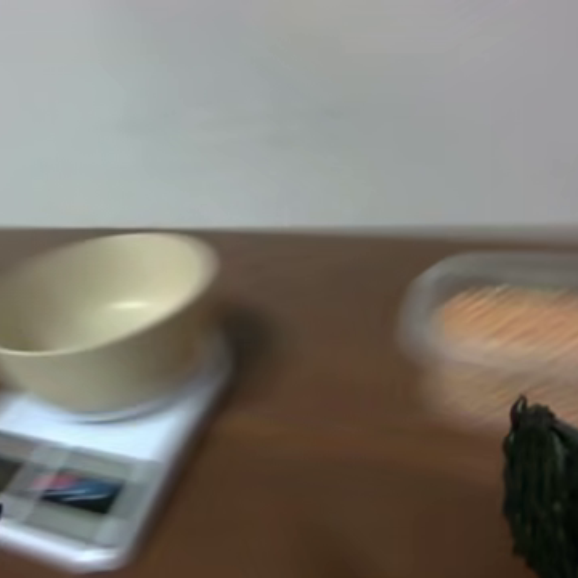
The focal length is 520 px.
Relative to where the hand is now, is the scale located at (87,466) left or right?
To line up with the scale located at (87,466), the gripper must shift left.
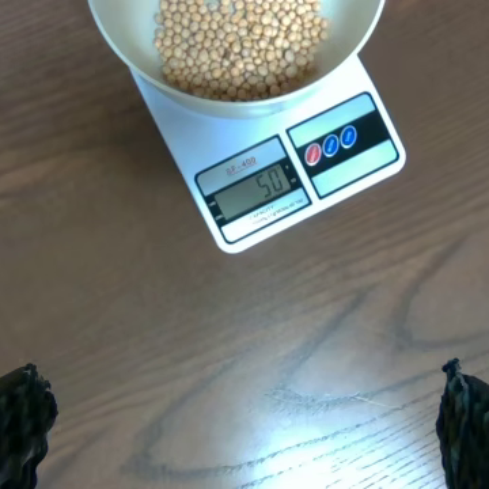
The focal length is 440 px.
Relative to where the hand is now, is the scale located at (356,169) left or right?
To line up with the scale located at (356,169), the gripper must shift right.
